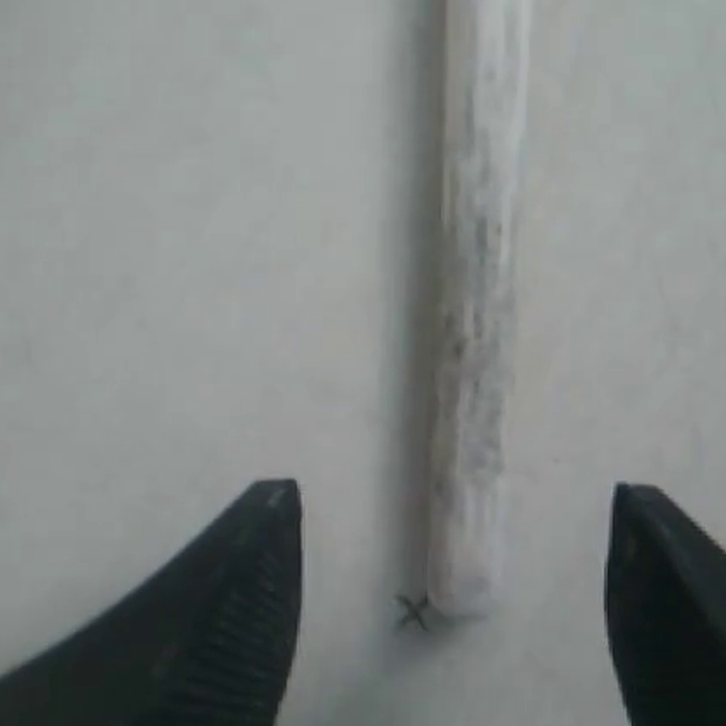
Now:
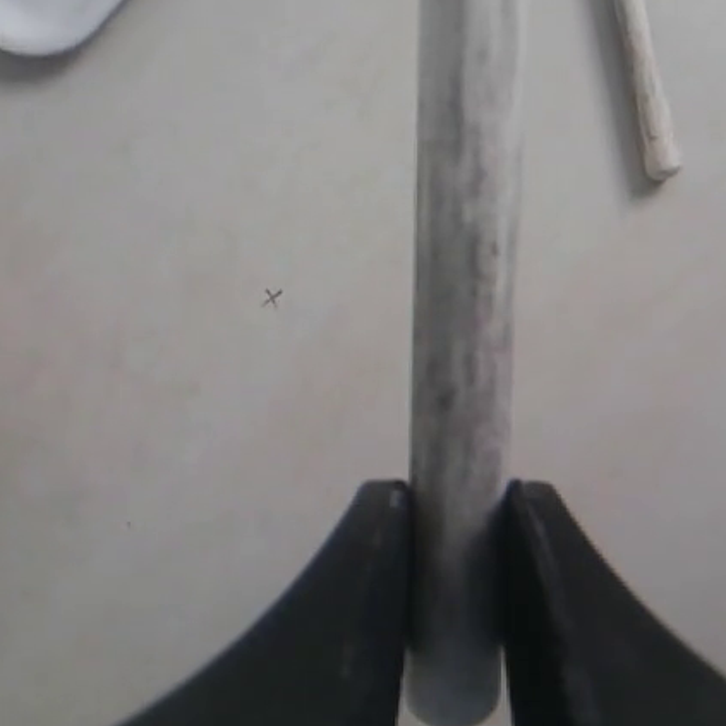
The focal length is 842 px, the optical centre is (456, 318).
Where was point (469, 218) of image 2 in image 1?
moved
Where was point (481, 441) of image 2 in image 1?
moved
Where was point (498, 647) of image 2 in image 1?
on the gripper
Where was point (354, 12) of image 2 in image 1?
out of view
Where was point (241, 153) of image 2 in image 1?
[300, 317]
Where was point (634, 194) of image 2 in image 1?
out of view
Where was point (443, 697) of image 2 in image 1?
moved
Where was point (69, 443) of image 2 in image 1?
out of view
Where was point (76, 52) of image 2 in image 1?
out of view
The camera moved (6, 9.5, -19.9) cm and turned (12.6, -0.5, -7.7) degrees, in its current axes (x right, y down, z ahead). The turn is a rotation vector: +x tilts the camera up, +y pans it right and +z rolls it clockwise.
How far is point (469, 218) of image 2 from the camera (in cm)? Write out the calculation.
Same point in image 1: it moved, so can't triangulate
Depth ~ 10.5 cm
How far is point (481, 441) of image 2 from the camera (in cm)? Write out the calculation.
Same point in image 1: it moved, so can't triangulate
Depth ~ 11.0 cm
